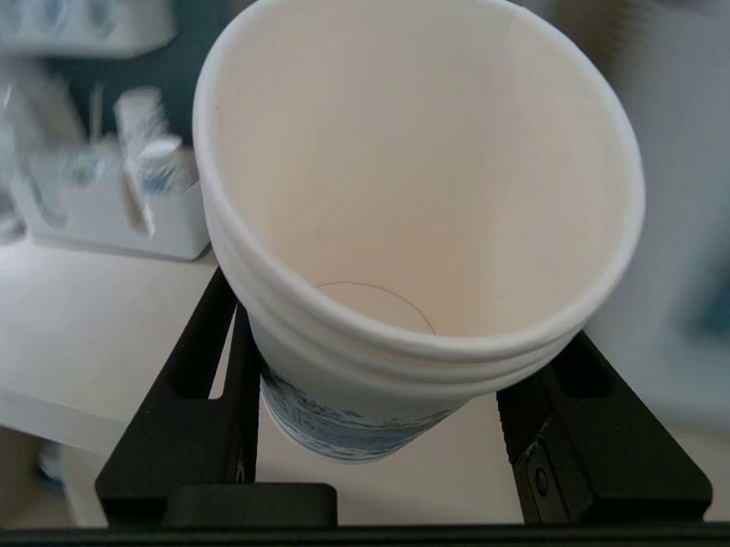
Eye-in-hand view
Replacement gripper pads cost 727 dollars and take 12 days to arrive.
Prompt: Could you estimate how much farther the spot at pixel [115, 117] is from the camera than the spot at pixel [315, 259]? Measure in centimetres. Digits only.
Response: 58.1

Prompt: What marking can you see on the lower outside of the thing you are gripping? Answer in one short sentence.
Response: It has a blue printed design on a white background.

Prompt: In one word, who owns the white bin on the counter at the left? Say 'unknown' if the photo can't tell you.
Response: Unknown

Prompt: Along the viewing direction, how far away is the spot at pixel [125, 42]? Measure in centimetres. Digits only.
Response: 57.2

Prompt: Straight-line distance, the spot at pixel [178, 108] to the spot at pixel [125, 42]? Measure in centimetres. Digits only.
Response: 13.2

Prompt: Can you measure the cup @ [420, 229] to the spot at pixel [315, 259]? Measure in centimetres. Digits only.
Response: 3.2

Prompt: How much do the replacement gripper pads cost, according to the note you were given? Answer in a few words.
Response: 727 dollars

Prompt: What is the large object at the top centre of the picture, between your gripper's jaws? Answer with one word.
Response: Cup

